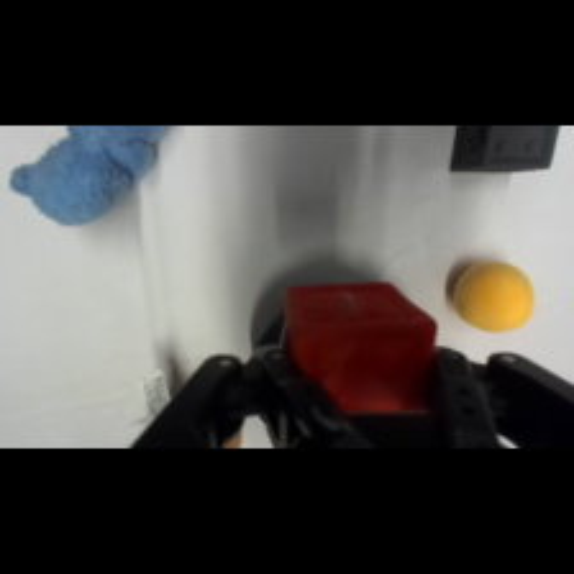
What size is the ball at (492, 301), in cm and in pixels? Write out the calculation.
Real size ≈ 5.9 cm
Edges: (486, 328), (501, 265)
Size in pixels = √((501 - 486)² + (328 - 265)²) = 65 px
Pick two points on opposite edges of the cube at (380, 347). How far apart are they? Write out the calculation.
Real size ≈ 6.0 cm
Edges: (289, 351), (435, 345)
Size in pixels = √((435 - 289)² + (351 - 345)²) = 146 px
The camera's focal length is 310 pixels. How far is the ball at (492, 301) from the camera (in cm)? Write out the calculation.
Depth = focal length × real size / size in pixels = 310 × 5.9 / 65 = 28.1 cm
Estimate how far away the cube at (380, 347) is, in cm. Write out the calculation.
Depth = focal length × real size / size in pixels = 310 × 6.0 / 146 = 12.7 cm
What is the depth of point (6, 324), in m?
0.332
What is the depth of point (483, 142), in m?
0.254
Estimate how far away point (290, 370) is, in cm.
11.3
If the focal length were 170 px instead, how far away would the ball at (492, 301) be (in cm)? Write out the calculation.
Depth = focal length × real size / size in pixels = 170 × 5.9 / 65 = 15.4 cm
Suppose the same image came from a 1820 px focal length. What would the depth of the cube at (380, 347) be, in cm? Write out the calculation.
Depth = focal length × real size / size in pixels = 1820 × 6.0 / 146 = 74.8 cm
